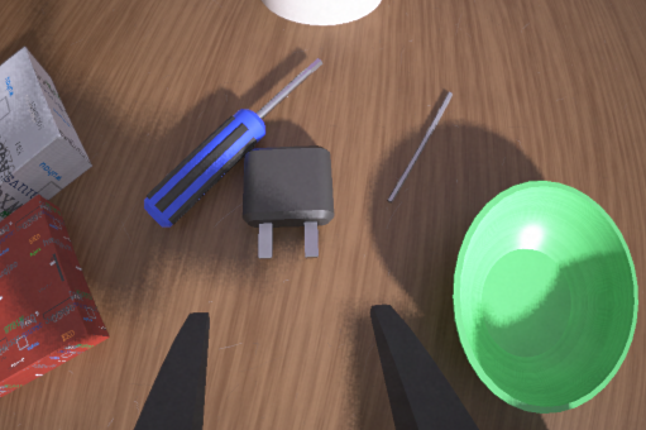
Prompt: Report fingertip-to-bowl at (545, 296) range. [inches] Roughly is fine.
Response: 5

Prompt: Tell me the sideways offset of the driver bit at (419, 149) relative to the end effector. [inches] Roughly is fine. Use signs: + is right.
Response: +3

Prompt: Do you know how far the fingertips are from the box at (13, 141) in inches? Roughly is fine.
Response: 7

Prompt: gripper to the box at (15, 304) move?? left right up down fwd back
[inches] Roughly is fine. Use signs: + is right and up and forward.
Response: -6, -1, +1

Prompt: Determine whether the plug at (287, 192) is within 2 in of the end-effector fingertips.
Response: no

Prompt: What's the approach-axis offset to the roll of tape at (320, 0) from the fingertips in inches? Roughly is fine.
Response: 6

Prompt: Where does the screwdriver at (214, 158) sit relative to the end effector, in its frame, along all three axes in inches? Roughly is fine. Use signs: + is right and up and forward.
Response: -1, +1, +3

